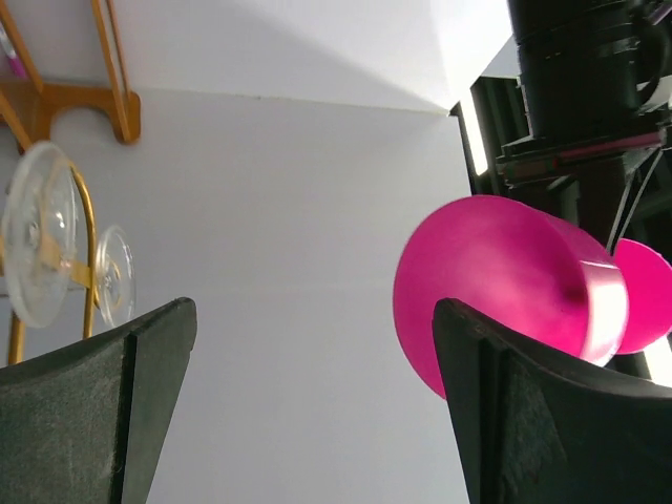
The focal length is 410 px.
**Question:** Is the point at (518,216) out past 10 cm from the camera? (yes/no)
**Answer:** yes

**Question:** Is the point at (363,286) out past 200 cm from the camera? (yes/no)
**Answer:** no

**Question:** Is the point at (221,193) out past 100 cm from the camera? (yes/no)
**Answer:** no

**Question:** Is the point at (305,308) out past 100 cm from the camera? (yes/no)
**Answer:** no

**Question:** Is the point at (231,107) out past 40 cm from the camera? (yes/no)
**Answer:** yes

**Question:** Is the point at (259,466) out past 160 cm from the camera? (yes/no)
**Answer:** no

